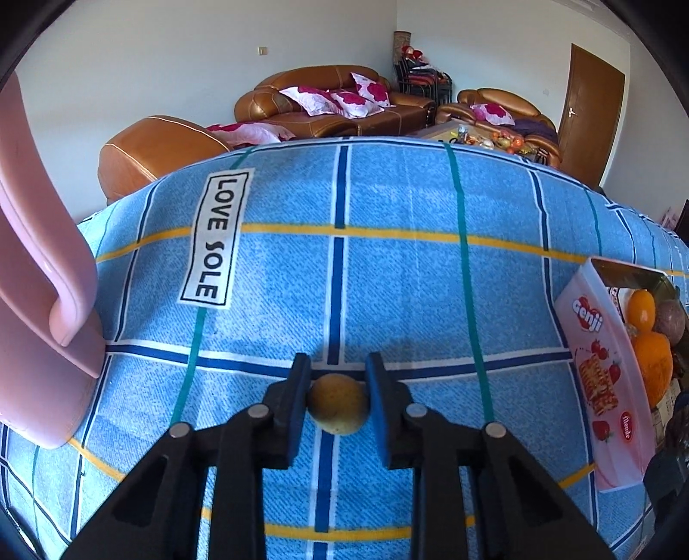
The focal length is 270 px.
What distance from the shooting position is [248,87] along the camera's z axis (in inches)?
65.22

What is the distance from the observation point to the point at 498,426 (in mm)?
62

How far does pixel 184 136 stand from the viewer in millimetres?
635

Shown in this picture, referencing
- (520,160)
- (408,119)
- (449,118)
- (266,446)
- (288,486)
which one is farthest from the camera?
(449,118)

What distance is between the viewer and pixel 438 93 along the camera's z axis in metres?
2.540

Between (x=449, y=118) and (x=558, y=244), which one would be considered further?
(x=449, y=118)

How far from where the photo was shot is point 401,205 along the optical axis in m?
0.153

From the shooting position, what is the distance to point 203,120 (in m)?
1.553

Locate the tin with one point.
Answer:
[599, 371]

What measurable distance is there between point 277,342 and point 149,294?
0.099 m

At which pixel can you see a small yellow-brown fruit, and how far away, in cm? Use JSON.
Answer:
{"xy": [339, 409], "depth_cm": 9.7}

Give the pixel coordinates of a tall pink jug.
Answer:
(39,302)

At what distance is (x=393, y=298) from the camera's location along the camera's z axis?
140 millimetres

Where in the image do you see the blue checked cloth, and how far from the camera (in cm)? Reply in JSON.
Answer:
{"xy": [409, 280], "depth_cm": 14.3}

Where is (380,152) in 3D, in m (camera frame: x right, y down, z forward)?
(0.030, -0.099, 0.163)

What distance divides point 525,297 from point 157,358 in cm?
23.2

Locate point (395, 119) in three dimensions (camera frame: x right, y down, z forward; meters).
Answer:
(0.530, -1.567, 1.941)

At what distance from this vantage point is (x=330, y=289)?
141 millimetres

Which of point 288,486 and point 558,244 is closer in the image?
point 288,486

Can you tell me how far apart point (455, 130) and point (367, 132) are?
665 mm

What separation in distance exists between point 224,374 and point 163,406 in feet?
0.135
